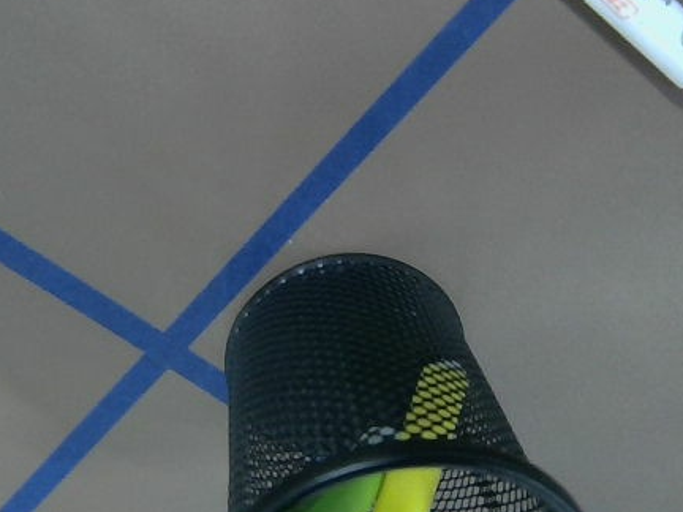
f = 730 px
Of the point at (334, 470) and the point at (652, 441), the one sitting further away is the point at (652, 441).
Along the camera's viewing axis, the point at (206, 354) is 0.244 m out.
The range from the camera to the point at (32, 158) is 0.205 m.
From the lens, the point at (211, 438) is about 0.261 m away.
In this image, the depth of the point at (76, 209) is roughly 0.214 m.
